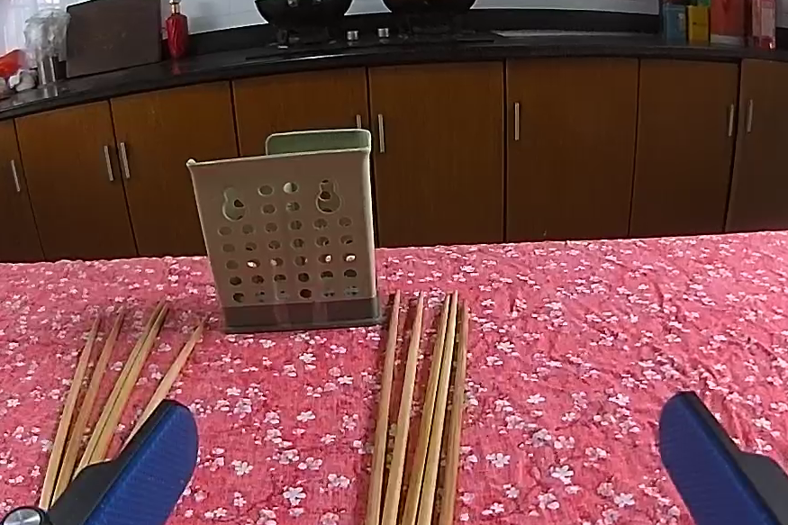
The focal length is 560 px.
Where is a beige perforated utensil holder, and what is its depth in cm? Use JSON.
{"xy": [287, 228], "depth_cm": 38.8}
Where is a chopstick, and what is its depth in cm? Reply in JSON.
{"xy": [393, 338], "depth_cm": 40.1}
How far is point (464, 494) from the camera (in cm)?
26.9
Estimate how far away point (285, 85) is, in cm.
141.1
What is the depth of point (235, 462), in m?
0.288
